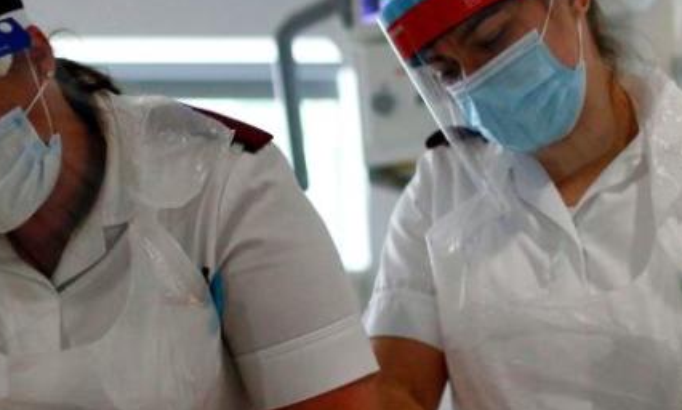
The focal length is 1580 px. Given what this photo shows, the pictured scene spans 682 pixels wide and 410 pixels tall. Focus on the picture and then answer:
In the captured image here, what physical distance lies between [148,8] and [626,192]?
6.47 ft

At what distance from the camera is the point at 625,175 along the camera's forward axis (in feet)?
6.35

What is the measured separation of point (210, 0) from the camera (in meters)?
3.71

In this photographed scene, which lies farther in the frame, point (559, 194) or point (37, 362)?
point (559, 194)

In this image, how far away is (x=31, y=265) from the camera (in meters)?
1.72

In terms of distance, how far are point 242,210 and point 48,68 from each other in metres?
0.26

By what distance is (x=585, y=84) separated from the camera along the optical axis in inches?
75.5

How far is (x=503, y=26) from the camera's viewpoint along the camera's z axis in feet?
6.12

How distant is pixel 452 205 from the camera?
2.01 metres

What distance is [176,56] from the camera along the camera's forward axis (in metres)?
3.78

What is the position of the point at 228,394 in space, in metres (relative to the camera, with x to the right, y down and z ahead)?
(-0.12, 0.21, 1.73)

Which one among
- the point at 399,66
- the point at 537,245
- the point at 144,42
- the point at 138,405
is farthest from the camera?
the point at 144,42

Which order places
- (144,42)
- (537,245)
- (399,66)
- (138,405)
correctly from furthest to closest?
(144,42) → (399,66) → (537,245) → (138,405)

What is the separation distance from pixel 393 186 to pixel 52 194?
133 centimetres

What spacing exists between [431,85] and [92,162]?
449 mm

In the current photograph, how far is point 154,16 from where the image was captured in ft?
12.1

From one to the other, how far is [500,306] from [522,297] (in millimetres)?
29

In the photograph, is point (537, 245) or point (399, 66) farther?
point (399, 66)

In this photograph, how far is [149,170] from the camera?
1.74 m

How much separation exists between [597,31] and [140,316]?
74 cm

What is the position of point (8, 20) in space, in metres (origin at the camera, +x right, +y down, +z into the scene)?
(-0.34, -0.19, 1.62)

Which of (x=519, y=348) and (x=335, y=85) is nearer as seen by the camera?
(x=519, y=348)

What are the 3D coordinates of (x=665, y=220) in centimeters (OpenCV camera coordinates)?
(38, 2, 188)
